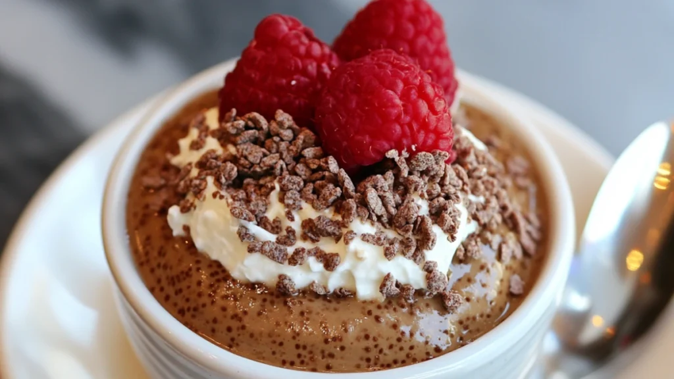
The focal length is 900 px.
Q1. Could you estimate how far the whipped cream dollop is from the camera, in cm?
A1. 13.5

Q2. width of the red raspberry at (382,110), in cm?
A2. 2.0

Q3. At what distance from the camera does the red raspberry at (382,110) appear, in cm?
A3. 13.7

